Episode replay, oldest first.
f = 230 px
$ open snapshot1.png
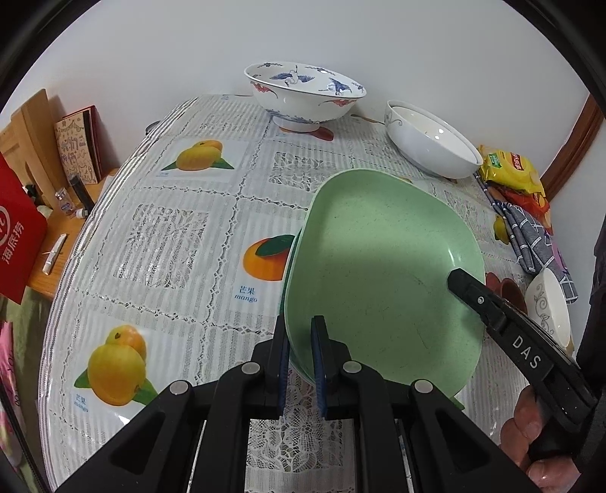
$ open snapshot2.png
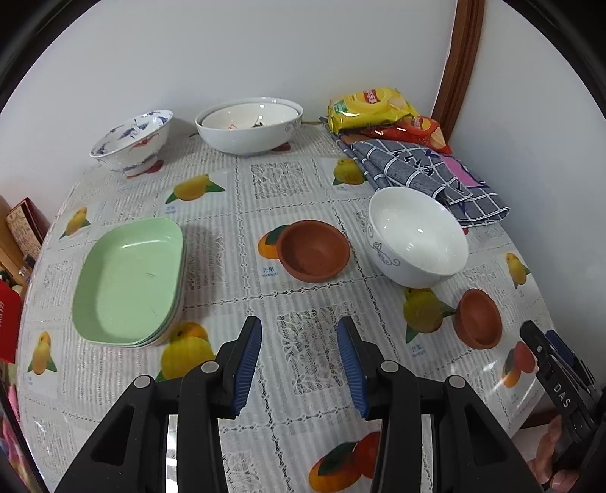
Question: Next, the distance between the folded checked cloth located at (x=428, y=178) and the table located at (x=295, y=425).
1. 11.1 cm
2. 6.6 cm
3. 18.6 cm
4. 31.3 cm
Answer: 4

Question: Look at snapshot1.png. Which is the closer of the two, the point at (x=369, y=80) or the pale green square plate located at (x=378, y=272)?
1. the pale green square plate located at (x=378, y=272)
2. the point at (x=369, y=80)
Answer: 1

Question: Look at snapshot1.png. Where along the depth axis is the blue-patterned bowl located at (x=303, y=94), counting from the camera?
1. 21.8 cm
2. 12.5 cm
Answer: 1

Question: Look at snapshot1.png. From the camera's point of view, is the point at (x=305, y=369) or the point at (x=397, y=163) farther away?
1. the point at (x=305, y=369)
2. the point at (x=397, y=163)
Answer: 2

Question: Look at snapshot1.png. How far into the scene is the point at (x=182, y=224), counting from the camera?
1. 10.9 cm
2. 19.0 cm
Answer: 2

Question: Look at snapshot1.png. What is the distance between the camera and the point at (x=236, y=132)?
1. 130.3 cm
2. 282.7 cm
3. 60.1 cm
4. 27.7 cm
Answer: 4

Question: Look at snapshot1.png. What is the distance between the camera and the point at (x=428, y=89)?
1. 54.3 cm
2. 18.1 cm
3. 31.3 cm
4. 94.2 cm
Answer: 3

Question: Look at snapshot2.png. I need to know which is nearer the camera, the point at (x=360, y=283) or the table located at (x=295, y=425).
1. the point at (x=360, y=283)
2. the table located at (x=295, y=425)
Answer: 2

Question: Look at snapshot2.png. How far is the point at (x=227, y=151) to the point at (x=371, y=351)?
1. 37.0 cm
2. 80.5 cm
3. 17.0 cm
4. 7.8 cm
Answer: 1

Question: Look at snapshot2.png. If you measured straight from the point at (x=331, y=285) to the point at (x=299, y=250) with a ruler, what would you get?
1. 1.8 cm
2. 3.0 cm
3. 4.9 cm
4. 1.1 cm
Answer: 3

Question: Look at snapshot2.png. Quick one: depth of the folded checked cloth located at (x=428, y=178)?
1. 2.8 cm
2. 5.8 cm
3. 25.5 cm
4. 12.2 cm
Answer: 3

